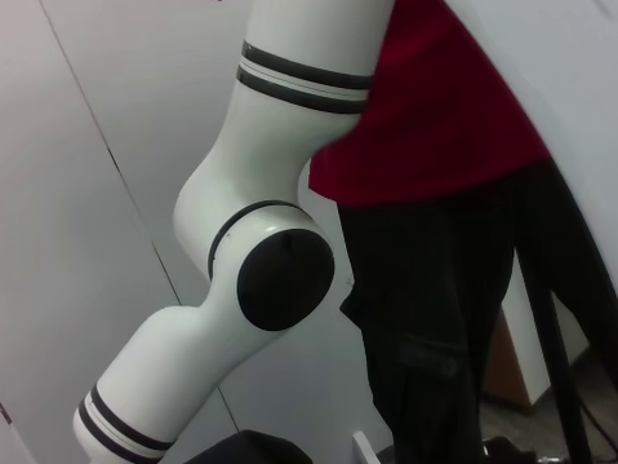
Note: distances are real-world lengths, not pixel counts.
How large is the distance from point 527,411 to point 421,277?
100.9 cm

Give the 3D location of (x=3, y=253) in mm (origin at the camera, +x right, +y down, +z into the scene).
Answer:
(-487, 35, 1242)

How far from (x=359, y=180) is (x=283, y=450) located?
13.21 inches

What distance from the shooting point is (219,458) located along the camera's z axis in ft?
2.721

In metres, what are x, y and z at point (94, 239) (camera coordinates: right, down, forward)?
(-0.365, 0.013, 1.328)

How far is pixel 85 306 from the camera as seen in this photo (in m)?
1.332

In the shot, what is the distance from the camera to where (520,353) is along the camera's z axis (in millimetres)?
1807

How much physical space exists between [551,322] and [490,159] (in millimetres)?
471

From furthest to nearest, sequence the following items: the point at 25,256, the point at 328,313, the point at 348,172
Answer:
the point at 328,313 → the point at 25,256 → the point at 348,172

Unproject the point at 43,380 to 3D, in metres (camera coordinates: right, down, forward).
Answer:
(-0.446, 0.250, 1.303)

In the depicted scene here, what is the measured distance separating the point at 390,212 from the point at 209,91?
1.870 ft

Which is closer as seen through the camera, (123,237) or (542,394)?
(123,237)

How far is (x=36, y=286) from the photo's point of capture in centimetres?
127.8

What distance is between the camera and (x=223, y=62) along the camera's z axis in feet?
4.722

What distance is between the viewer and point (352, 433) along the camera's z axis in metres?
1.793

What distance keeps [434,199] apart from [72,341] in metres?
0.695

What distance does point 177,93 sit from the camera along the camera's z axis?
139.0 centimetres

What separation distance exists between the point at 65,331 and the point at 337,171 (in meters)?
0.607

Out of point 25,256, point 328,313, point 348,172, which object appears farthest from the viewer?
point 328,313

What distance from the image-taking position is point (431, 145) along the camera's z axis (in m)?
0.916

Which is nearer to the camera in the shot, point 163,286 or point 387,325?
point 387,325

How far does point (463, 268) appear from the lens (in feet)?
3.409

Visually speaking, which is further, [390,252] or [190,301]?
[190,301]
